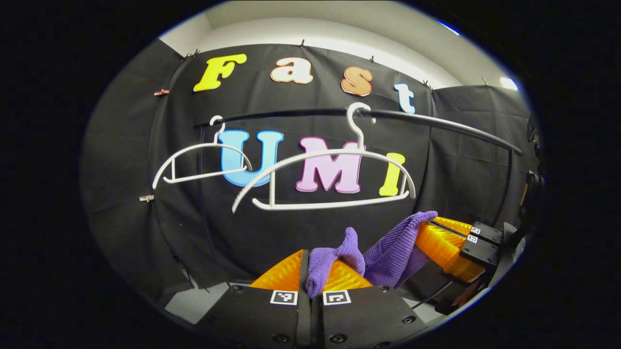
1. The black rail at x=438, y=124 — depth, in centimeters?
18.3
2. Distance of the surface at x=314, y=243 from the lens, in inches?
34.3
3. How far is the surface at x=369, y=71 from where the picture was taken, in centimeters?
76.2
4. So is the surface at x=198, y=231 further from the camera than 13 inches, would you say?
yes
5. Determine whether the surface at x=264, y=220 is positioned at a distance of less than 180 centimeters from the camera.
yes
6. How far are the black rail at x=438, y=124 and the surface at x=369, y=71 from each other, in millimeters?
910
